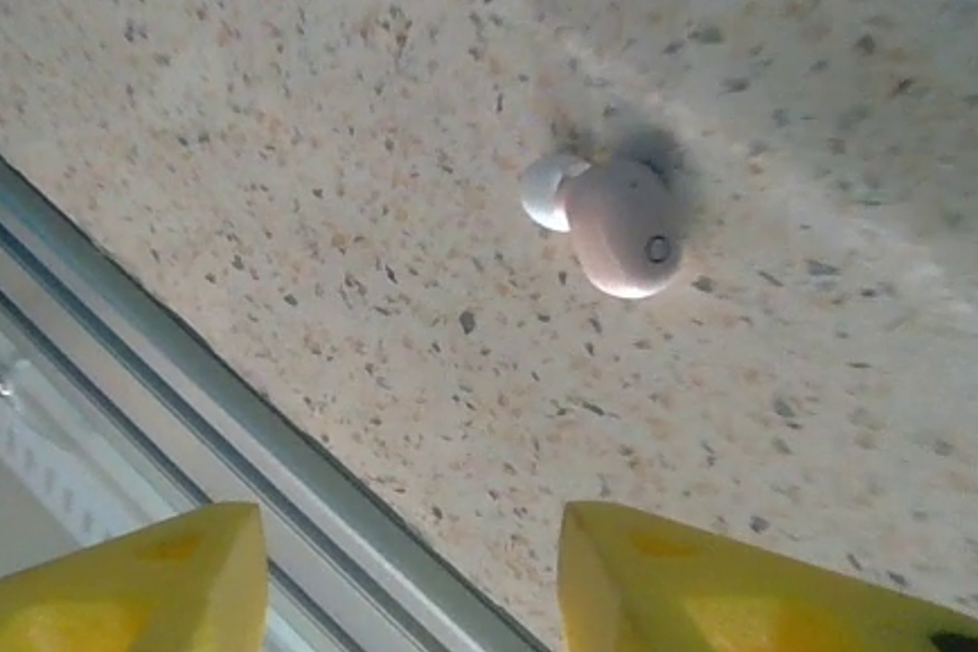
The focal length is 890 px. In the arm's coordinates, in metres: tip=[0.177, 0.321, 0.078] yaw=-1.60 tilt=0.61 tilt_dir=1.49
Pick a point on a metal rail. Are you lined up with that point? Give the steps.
Metal rail: pixel (125, 348)
Where the gripper would land, going straight down: (653, 282)
Error right in the image ≈ -0.155 m
Error up in the image ≈ -0.072 m
Image right, in the arm's axes = (cos(yaw), sin(yaw)) = (cos(-1.60), sin(-1.60)) = (-0.029, -1.000)
Image up, in the arm's axes = (-sin(yaw), cos(yaw)) = (1.000, -0.029)
Move = error right × image right + error up × image up = -0.155 × (-0.029, -1.000) + (-0.072) × (1.000, -0.029) = (-0.068, 0.157) m
New position = tip + move = (0.177, 0.321) + (-0.068, 0.157) = (0.109, 0.478) m
Length of the move = √((-0.068)² + 0.157²) = 0.171 m
Lined up (within 0.02 m)? 0.171 ≥ 0.02, so no
